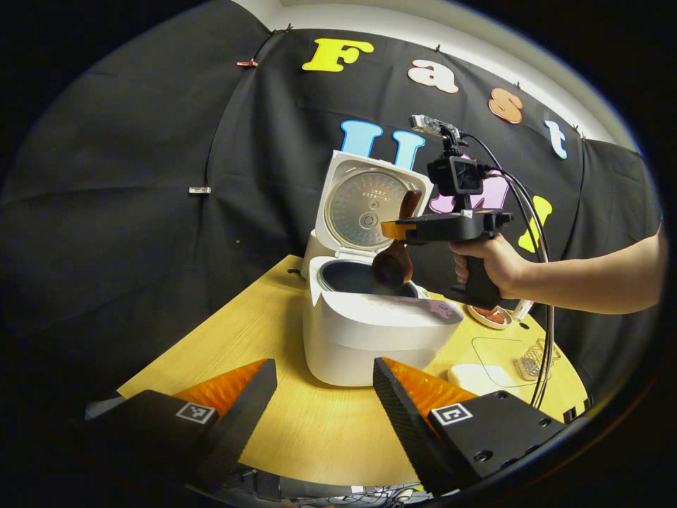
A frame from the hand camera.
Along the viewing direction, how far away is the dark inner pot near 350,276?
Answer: 19.3 inches
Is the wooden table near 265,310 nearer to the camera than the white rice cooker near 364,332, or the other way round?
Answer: The white rice cooker
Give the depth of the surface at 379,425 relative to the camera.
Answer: 9.4 inches
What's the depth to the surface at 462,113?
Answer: 25.6 inches
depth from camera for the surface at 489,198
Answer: 29.5 inches
